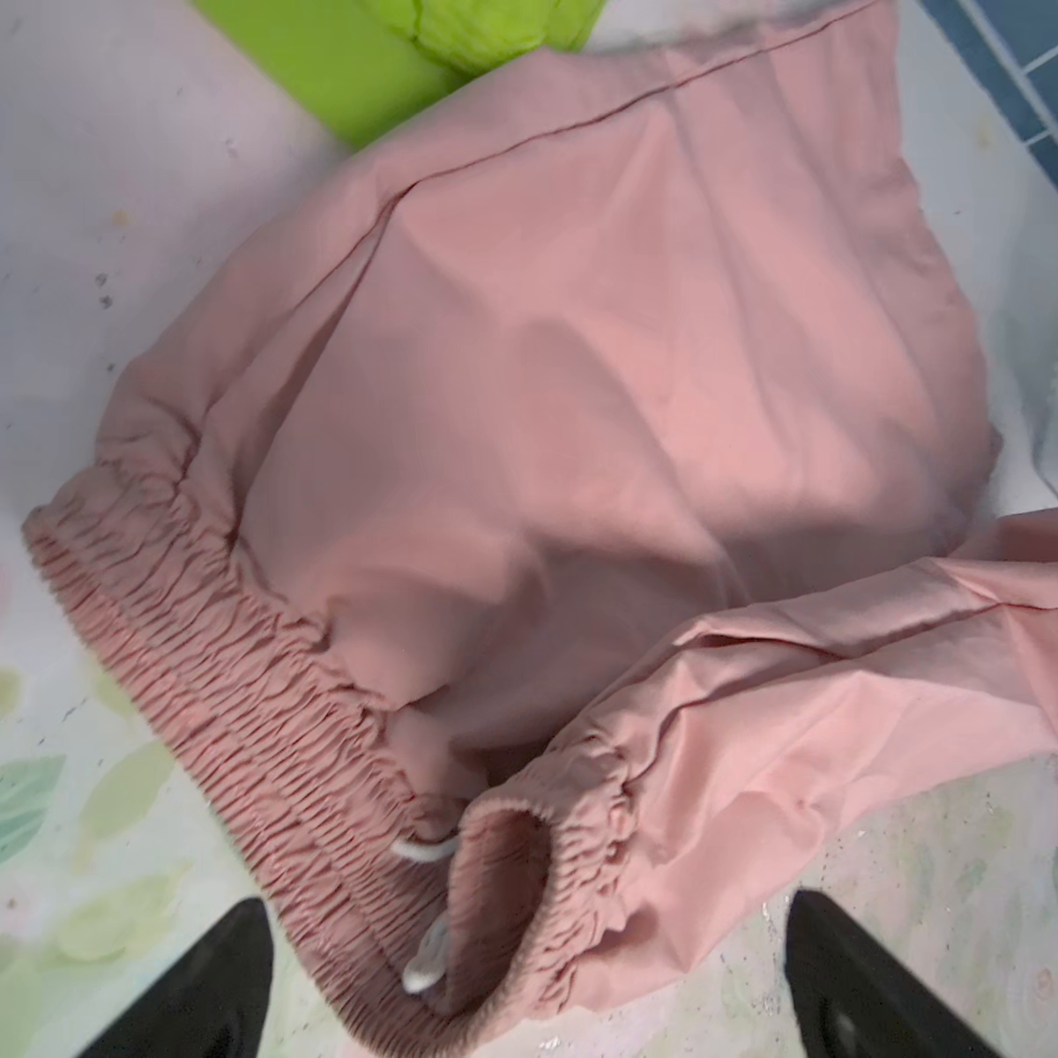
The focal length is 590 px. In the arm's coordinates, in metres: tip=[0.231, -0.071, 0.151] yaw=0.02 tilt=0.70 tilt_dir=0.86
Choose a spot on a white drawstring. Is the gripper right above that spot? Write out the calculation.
White drawstring: pixel (427, 954)
Spot straight below the gripper: (350, 748)
Offset right in the image ≈ 0.020 m
Offset up in the image ≈ -0.059 m
Image right, in the arm's axes = (cos(yaw), sin(yaw)) = (cos(0.02), sin(0.02)) = (1.000, 0.020)
Image up, in the arm's axes = (-sin(yaw), cos(yaw)) = (-0.020, 1.000)
Move = offset right * image right + offset up * image up = 0.020 * (1.000, 0.020) + (-0.059) * (-0.020, 1.000) = (0.021, -0.059) m
Goal = tip + move = (0.231, -0.071) + (0.021, -0.059) = (0.252, -0.130) m
Length of the move = sqrt(0.021^2 + (-0.059)^2) = 0.063 m
Lined up (within 0.02 m)? 0.063 >= 0.02, so no
